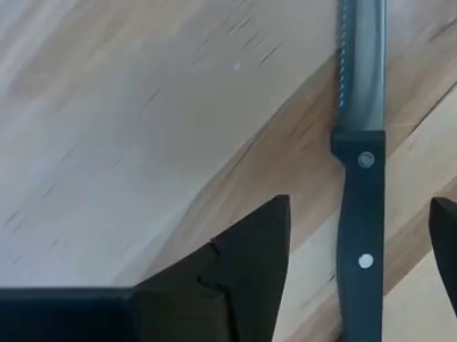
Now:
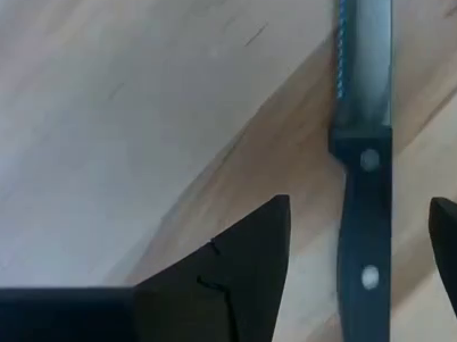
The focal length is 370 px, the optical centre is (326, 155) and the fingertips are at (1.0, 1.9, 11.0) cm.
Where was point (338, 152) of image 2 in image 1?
[339, 153]
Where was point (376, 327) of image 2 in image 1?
[370, 311]
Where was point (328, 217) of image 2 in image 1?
[329, 209]
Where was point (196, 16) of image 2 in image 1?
[217, 39]
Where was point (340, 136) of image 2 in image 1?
[341, 139]
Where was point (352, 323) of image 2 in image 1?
[350, 306]
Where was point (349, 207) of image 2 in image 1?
[347, 201]
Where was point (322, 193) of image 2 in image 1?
[324, 189]
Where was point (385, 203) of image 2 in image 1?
[379, 197]
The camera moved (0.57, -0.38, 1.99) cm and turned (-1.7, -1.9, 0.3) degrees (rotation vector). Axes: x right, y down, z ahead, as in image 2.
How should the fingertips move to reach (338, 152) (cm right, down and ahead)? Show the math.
In image 1: (339, 153)
Lens distortion: small
Corrected for the turn = (339, 153) rotated by (1.7, 1.9, -0.3) degrees = (351, 142)
Shift in x = 351 - 338 = 13 px
Pixels from centre = 351 - 326 = 25 px
Depth = (focal length · move right - pixels from centre · move ahead) / shift = (370 · 0.57 - 25 · 1.99) / 13 = (210.9 - 49.75) / 13 = 161.15 / 13 = 12.4 cm
Right of the camera = (x - centre x) · depth / focal length = (338 - 326) · 12.4 / 370 = 0.4 cm
Down from the camera = (y - centre y) · depth / focal length = (152 - 155) · 12.4 / 370 = -0.1 cm
Offset = (right, down, depth) - fingertips = (0.4, -0.1, 12.4) - (1.0, 1.9, 11.0) = (-0.6, -2.0, 1.4) cm
Would the fingertips close on that exact spot? no
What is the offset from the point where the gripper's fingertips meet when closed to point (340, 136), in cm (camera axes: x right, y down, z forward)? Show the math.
In image 1: (341, 139)
Lens distortion: small
Corrected for the turn = (341, 139) rotated by (1.7, 1.9, -0.3) degrees = (353, 128)
Shift in x = 353 - 340 = 13 px
Pixels from centre = 353 - 326 = 27 px
Depth = (focal length · move right - pixels from centre · move ahead) / shift = (370 · 0.57 - 27 · 1.99) / 13 = (210.9 - 53.73) / 13 = 157.17 / 13 = 12.1 cm
Right of the camera = (x - centre x) · depth / focal length = (340 - 326) · 12.1 / 370 = 0.5 cm
Down from the camera = (y - centre y) · depth / focal length = (136 - 155) · 12.1 / 370 = -0.6 cm
Offset = (right, down, depth) - fingertips = (0.5, -0.6, 12.1) - (1.0, 1.9, 11.0) = (-0.5, -2.5, 1.1) cm
Would the fingertips close on that exact spot? no
